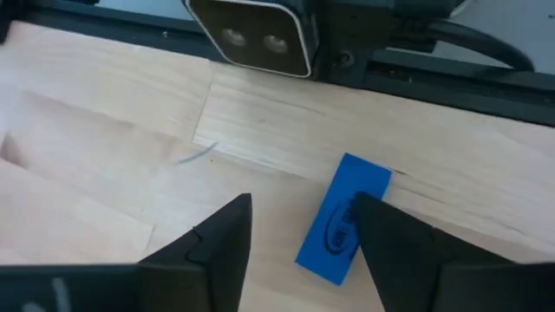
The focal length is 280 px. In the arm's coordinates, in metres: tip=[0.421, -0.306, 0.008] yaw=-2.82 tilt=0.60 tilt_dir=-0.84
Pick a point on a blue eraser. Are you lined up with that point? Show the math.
Blue eraser: at (344, 219)
Where the gripper would land if it went straight down: (310, 208)
Error right in the picture ≈ 0.014 m
Error up in the picture ≈ -0.005 m
Picture right, in the arm's axes = (cos(yaw), sin(yaw)) = (cos(-2.82), sin(-2.82)) = (-0.949, -0.316)
Picture up, in the arm's axes = (-sin(yaw), cos(yaw)) = (0.316, -0.949)
Move = error right × picture right + error up × picture up = 0.014 × (-0.949, -0.316) + (-0.005) × (0.316, -0.949) = (-0.015, 0.000) m
Goal = tip + move = (0.421, -0.306) + (-0.015, 0.000) = (0.406, -0.306) m
Distance to move = √((-0.015)² + 0.000²) = 0.015 m
Lined up (within 0.02 m)? 0.015 < 0.02, so yes
